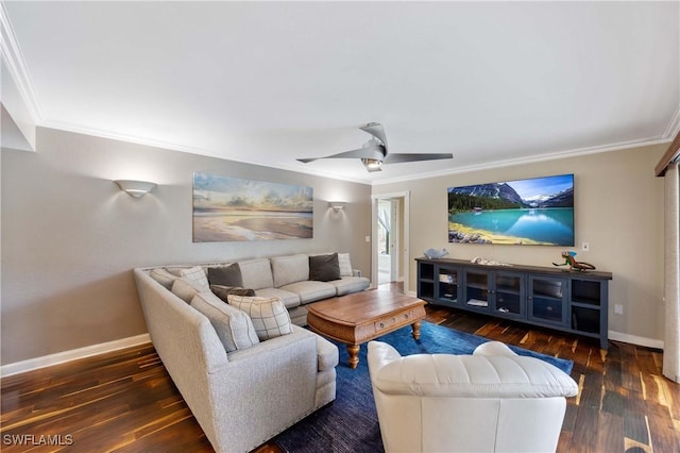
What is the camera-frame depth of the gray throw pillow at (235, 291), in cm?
232.1
